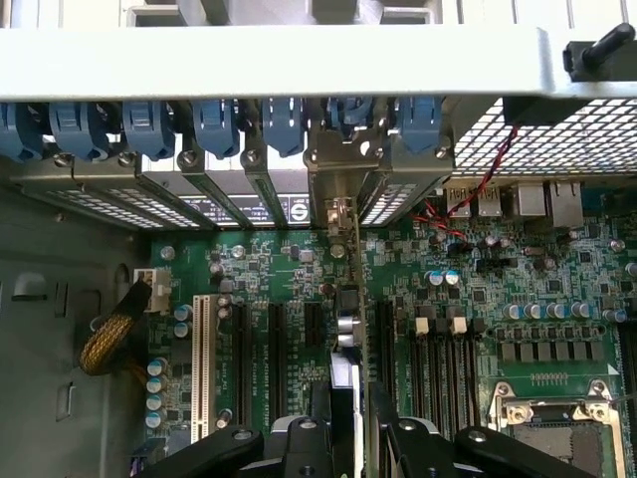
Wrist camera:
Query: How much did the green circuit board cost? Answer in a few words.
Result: Can't tell from the photo.
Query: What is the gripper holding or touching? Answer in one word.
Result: Card
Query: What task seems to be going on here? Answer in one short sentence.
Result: The robot seems to be inserting or removing an expansion card in a computer.
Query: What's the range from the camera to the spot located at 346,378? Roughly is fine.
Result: 136 millimetres
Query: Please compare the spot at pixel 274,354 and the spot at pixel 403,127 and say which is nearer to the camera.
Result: the spot at pixel 403,127
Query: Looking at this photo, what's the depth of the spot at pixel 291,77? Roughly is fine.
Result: 85 millimetres
